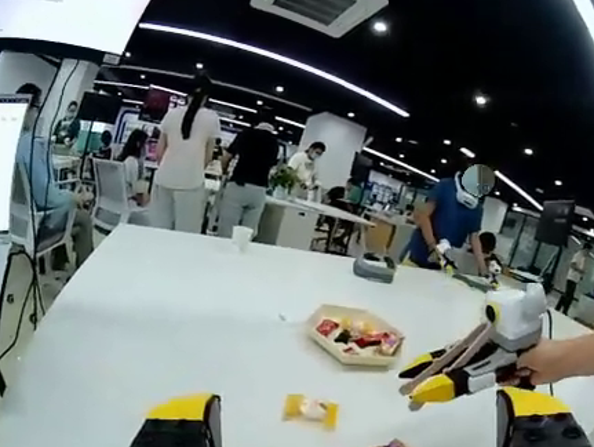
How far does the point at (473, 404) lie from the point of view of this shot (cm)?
37.8 cm
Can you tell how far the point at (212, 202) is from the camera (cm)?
284.1 cm
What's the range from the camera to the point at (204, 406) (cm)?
8.9 cm
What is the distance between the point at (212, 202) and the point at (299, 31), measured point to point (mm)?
2249 mm
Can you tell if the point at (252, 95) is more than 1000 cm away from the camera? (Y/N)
N
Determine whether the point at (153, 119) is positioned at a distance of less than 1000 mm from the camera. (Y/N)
N
